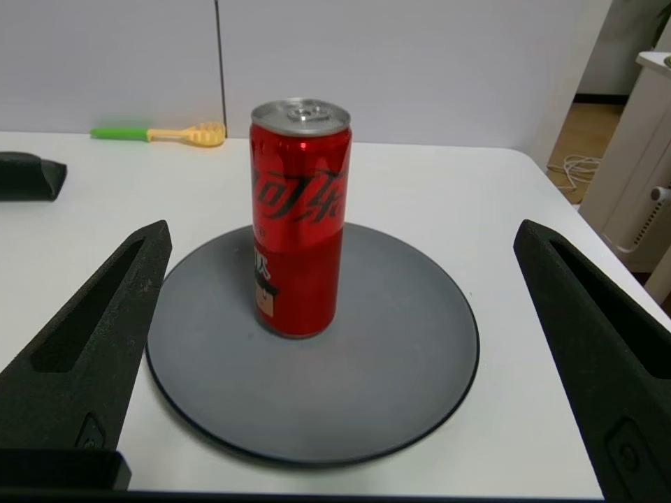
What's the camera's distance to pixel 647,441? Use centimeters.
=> 7.8 centimeters
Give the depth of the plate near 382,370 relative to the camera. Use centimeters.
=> 29.4 centimeters
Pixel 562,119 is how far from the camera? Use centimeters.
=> 59.6 centimeters
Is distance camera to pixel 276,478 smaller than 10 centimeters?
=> no
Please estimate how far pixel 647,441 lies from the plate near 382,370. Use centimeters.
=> 22.2 centimeters
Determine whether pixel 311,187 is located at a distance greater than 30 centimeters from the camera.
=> no
